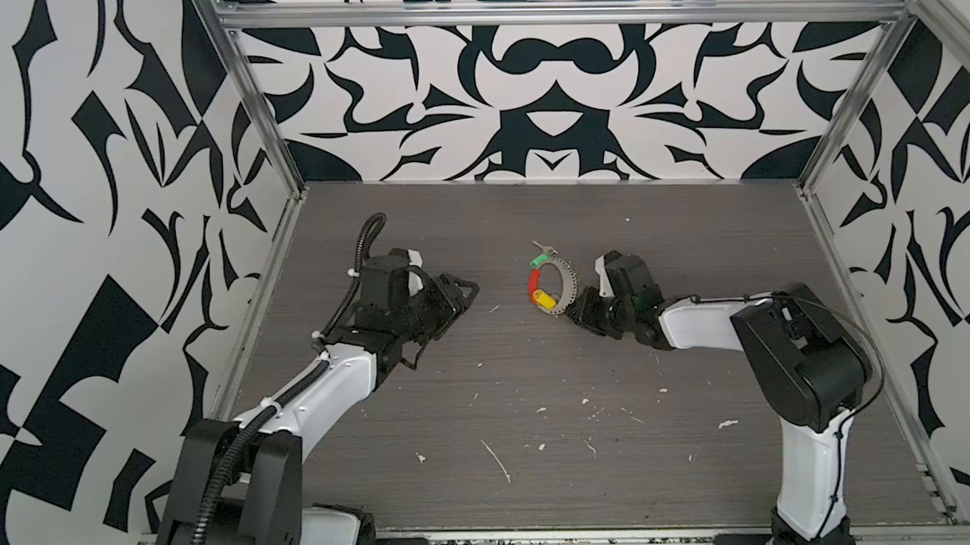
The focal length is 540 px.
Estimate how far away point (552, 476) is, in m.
0.833
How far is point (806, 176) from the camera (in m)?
1.251
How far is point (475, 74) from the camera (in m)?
1.071
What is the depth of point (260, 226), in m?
1.148
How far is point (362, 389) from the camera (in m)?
0.619
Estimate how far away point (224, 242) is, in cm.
100.5
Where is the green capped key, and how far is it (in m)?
(537, 261), 1.093 m
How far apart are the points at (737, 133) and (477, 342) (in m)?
0.723
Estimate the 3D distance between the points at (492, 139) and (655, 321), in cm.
60.0
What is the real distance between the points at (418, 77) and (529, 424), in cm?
68.7
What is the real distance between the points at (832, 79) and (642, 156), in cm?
39.7
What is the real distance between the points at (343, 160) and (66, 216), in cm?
60.5
